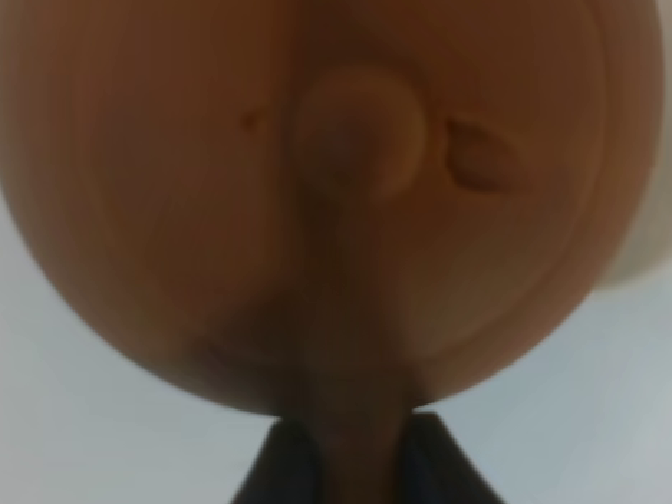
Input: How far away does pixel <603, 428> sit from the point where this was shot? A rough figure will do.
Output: It's about 29 cm away.
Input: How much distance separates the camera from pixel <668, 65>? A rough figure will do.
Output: It's roughly 27 cm from the lens.
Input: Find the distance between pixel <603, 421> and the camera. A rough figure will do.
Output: It's 29 cm away.
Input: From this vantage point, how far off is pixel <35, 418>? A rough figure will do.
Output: I'd estimate 23 cm.
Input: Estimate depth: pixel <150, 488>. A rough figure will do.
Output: Estimated at 24 cm.
